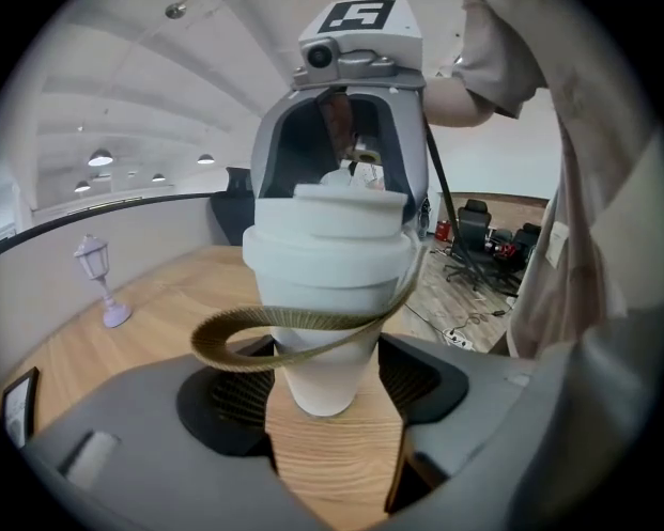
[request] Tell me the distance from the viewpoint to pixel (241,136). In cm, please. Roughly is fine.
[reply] It's 388 cm away.
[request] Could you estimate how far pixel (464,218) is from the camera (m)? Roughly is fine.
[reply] It's roughly 2.19 m from the lens.
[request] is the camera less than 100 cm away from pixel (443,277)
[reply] No.
